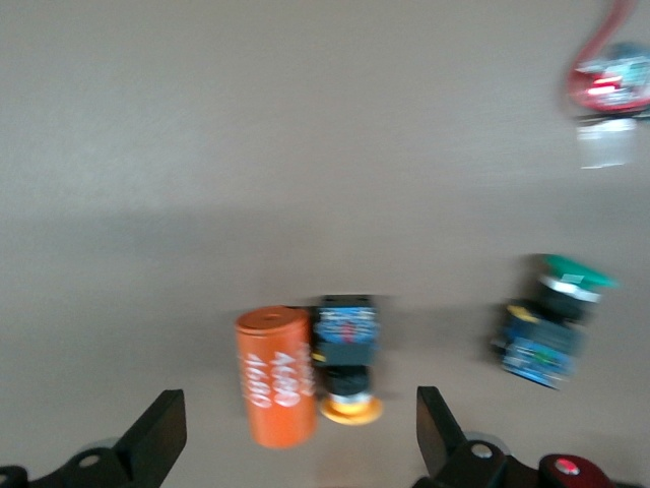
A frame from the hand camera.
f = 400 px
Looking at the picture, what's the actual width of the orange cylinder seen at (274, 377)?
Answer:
The estimated width of the orange cylinder seen at (274, 377) is 4.5 cm.
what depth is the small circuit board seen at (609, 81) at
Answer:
The distance between the lens and the small circuit board seen at (609, 81) is 22.7 cm.
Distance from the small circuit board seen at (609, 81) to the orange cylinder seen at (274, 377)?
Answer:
The segment joining the orange cylinder seen at (274, 377) and the small circuit board seen at (609, 81) has a length of 26.5 cm.
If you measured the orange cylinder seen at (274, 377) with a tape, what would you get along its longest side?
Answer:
The real-world length of the orange cylinder seen at (274, 377) comes to approximately 9.1 cm.
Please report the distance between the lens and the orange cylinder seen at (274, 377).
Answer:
The camera is separated from the orange cylinder seen at (274, 377) by 24.3 cm.
